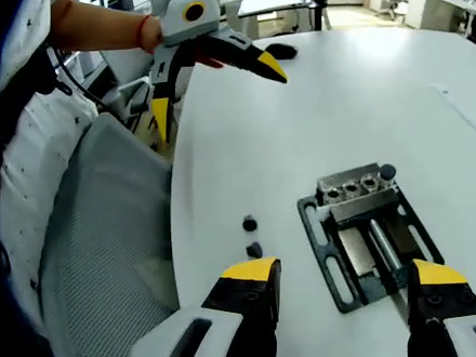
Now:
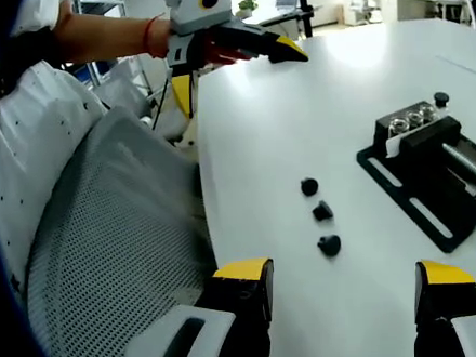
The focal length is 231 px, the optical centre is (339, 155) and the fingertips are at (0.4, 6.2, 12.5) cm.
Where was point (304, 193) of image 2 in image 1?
[245, 228]
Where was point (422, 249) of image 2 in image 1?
[323, 305]
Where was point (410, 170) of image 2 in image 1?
[336, 234]
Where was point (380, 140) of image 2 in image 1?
[318, 197]
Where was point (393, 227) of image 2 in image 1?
[306, 280]
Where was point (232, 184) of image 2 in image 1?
[193, 204]
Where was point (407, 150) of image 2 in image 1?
[332, 222]
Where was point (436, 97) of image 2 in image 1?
[381, 171]
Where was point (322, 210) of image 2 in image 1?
[253, 250]
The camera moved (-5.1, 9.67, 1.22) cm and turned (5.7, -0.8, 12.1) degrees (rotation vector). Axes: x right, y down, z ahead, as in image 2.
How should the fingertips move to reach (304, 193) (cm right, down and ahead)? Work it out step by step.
In image 1: (245, 228)
Lens distortion: too large to triangulate
Depth ≈ 23.0 cm
Right of the camera = (x - centre x) × depth / focal length = (304 - 339) × 23.0 / 231 = -3.5 cm
Down from the camera = (y - centre y) × depth / focal length = (193 - 155) × 23.0 / 231 = 3.8 cm
From the fingertips = (right, down, depth) - fingertips = (-3.5, 3.8, 23.0) - (0.4, 6.2, 12.5) = (-3.9, -2.4, 10.5) cm
Between the fingers? no
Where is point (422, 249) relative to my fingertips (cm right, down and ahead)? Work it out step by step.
In image 1: (323, 305)
Lens distortion: too large to triangulate
Depth ≈ 17.8 cm
Right of the camera ≈ 7.2 cm
Down from the camera ≈ 8.1 cm
From the fingertips = (right, down, depth) - fingertips = (7.2, 8.1, 17.8) - (0.4, 6.2, 12.5) = (6.8, 1.9, 5.3) cm
Between the fingers? no
